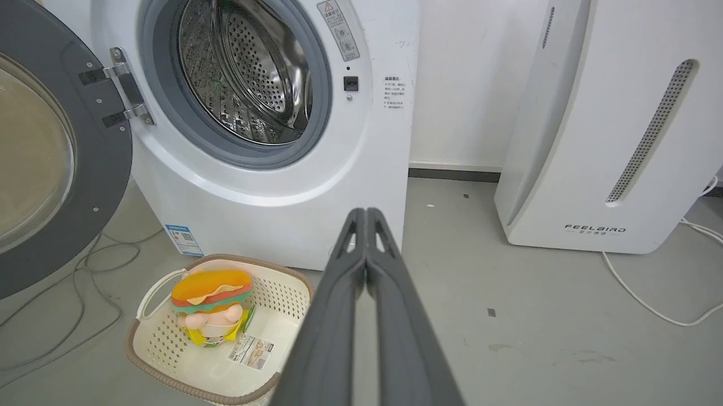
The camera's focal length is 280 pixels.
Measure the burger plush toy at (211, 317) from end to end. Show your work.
Actual span ≈ 15.2 cm
Opposite edges: (211, 270), (212, 345)
Span in pixels = √((212 - 211)² + (345 - 270)²) = 75 px
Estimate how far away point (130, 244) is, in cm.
85.2
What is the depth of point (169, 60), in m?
0.497
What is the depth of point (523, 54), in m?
0.760
